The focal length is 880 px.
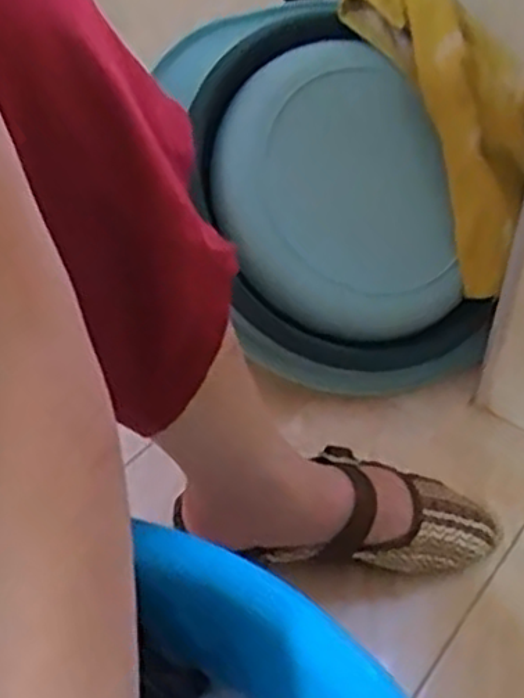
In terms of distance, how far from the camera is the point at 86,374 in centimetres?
32.5

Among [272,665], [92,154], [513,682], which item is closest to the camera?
[92,154]

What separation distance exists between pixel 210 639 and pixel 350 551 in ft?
0.689

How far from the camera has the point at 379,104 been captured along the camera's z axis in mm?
797

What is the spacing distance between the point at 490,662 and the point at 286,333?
0.315 m

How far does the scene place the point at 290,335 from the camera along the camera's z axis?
0.780 meters

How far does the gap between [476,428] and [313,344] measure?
174 mm

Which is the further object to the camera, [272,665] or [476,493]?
[476,493]

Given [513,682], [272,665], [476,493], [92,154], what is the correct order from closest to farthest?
[92,154] < [272,665] < [513,682] < [476,493]

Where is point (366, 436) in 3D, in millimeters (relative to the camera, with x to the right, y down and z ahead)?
(94, 79, 790)

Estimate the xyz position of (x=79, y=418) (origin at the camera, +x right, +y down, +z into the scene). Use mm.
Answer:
(-64, 25, 319)

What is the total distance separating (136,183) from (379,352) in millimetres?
442

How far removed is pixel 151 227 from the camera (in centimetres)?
42.0

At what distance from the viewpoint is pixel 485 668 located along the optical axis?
0.622 m

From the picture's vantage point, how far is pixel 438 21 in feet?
2.584

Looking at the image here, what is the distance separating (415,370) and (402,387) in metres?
0.020

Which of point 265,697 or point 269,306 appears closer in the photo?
point 265,697

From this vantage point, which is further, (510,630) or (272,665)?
(510,630)

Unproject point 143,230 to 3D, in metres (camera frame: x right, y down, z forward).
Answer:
(-0.056, -0.056, 0.419)

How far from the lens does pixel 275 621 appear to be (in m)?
0.453

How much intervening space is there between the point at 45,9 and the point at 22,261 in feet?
0.435

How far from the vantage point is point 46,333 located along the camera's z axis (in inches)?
12.20

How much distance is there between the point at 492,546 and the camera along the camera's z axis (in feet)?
2.234
